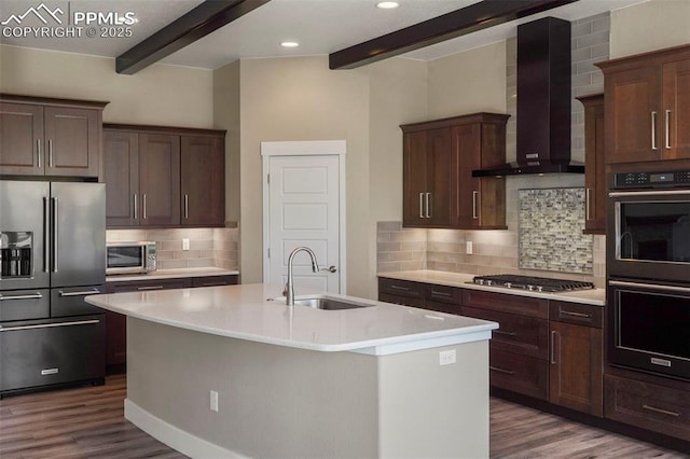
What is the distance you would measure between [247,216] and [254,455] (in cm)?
324

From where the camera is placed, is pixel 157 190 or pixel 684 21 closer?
pixel 684 21

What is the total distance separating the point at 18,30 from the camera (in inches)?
230

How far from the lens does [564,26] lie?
556cm

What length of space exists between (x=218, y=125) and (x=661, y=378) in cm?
474

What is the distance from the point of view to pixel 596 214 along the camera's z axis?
16.8 ft

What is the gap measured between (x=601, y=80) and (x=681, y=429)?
2575 millimetres

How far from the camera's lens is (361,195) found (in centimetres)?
678

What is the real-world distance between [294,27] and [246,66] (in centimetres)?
124

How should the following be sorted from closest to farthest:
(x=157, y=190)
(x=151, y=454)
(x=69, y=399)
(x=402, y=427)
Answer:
(x=402, y=427) → (x=151, y=454) → (x=69, y=399) → (x=157, y=190)

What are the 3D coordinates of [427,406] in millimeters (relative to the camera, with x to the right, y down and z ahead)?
(401, 862, 3471)

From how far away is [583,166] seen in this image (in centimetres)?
542

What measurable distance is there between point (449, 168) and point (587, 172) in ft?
4.85

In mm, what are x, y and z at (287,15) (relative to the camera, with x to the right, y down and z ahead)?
(-434, -1610, 5375)

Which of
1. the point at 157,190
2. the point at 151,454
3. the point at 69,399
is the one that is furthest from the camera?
the point at 157,190

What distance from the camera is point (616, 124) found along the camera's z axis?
4.69 meters

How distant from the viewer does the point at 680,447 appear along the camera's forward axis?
4363 mm

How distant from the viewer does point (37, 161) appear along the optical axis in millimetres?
5859

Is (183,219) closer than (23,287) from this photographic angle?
No

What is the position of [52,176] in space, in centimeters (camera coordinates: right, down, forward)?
(-246, -45, 600)

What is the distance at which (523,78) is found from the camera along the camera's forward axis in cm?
573

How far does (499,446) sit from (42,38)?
4.87 metres
